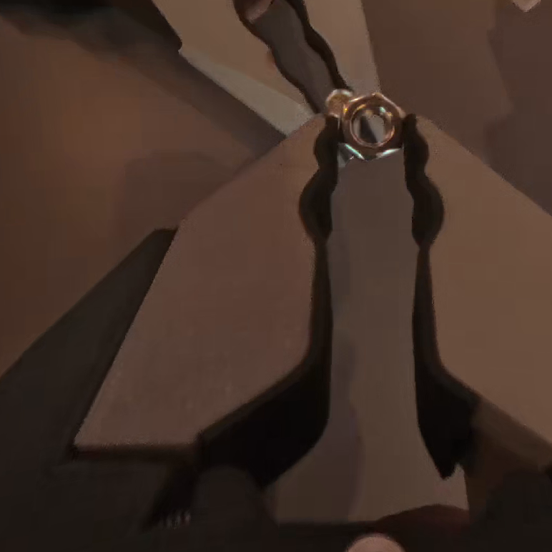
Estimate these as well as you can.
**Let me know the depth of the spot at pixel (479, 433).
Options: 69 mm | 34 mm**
69 mm

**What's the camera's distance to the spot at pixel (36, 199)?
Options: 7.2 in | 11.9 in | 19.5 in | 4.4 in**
11.9 in

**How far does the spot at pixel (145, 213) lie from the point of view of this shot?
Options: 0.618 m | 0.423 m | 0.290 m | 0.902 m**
0.290 m

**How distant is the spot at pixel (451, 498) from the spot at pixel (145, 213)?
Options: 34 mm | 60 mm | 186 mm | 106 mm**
186 mm

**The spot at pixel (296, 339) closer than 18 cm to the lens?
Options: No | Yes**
Yes

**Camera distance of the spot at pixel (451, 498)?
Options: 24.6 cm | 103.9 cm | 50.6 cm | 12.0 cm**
24.6 cm

